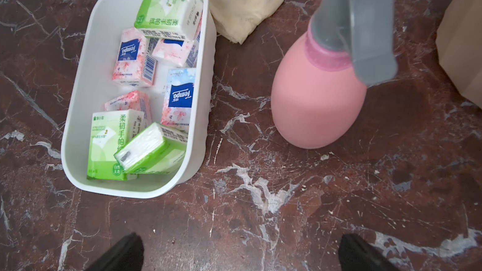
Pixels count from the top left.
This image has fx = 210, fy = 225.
How far to the left or right of where the gripper is pointing is the spray bottle near x=316, y=96?
right 49 mm

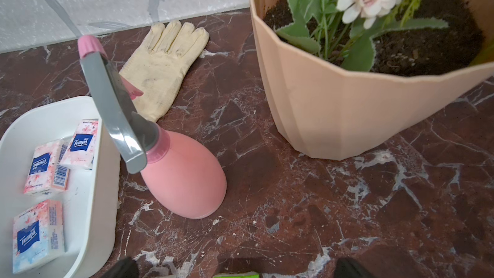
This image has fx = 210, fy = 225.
How far to the left or right of where the gripper is pointing is the spray bottle near x=183, y=181?
left 52 mm

